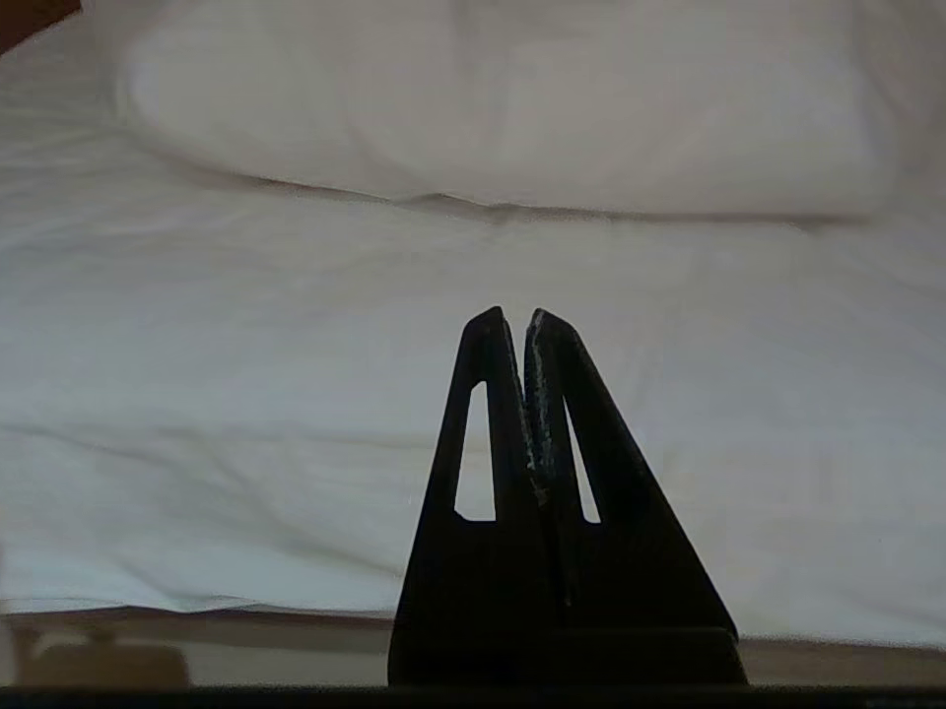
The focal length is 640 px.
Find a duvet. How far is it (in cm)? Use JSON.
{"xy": [513, 118], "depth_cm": 49.6}
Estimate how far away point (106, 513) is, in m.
0.539
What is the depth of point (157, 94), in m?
0.552
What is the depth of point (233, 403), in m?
0.470
